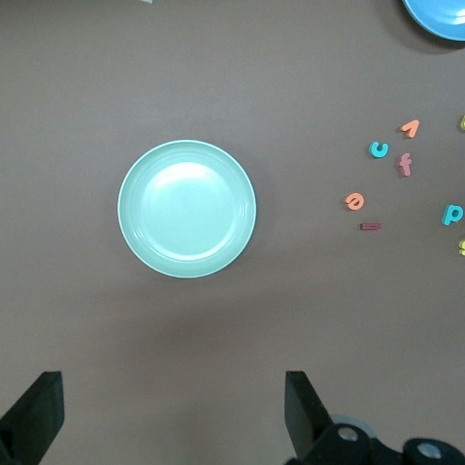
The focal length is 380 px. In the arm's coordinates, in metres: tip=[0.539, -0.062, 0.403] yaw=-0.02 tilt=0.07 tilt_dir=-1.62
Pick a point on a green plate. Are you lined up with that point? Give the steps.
Green plate: pixel (186, 198)
Where the gripper would land: (193, 235)
Gap right in the picture ≈ -0.008 m
Gap up in the picture ≈ 0.054 m
Picture right, in the arm's axes = (cos(yaw), sin(yaw)) = (cos(-0.02), sin(-0.02)) = (1.000, -0.020)
Picture up, in the arm's axes = (-sin(yaw), cos(yaw)) = (0.020, 1.000)
Move = gap right · picture right + gap up · picture up = -0.008 · (1.000, -0.020) + 0.054 · (0.020, 1.000) = (-0.007, 0.054) m
New position = tip + move = (0.539, -0.062) + (-0.007, 0.054) = (0.532, -0.008) m
Length of the move = √((-0.007)² + 0.054²) = 0.054 m
Lined up (within 0.02 m)? 0.054 ≥ 0.02, so no
